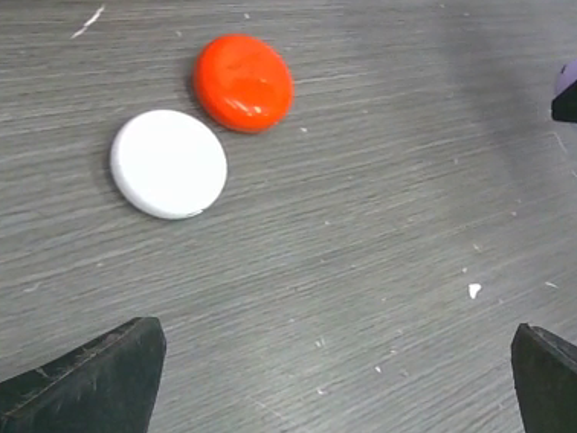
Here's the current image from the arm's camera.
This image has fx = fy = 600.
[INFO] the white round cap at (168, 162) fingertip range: 14.1 cm.
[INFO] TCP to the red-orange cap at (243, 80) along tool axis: 16.5 cm.
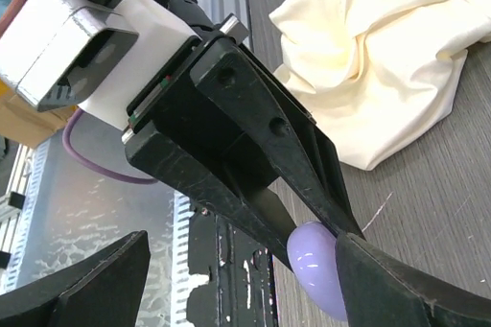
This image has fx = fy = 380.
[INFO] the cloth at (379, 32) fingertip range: 28.4 cm.
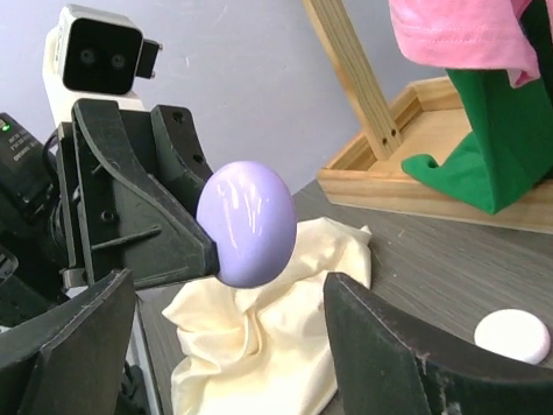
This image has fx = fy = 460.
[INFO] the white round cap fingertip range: 28.6 cm.
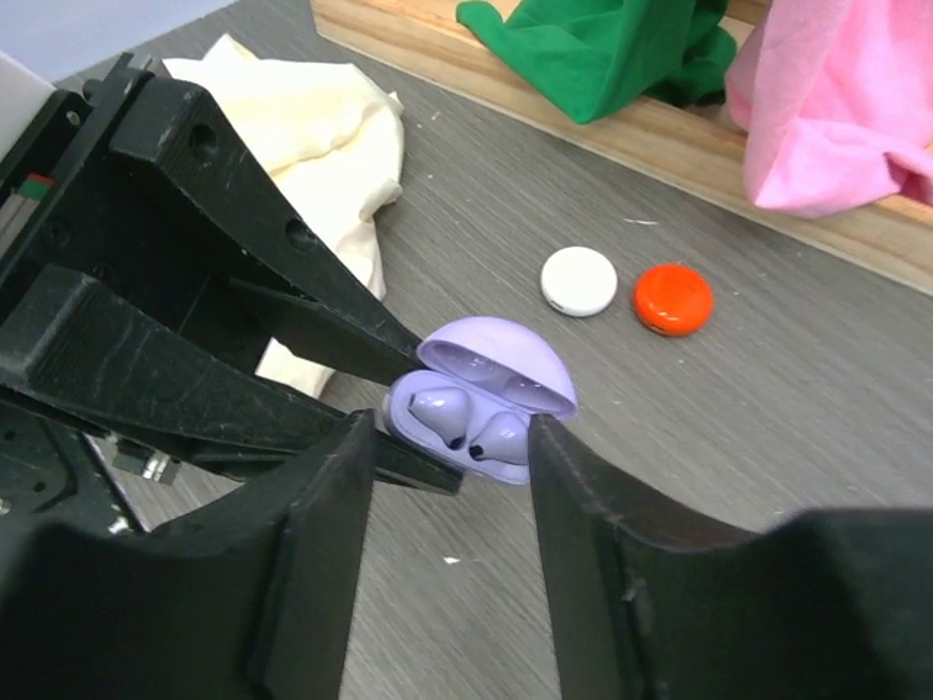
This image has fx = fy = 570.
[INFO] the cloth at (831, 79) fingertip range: 39.8 cm.
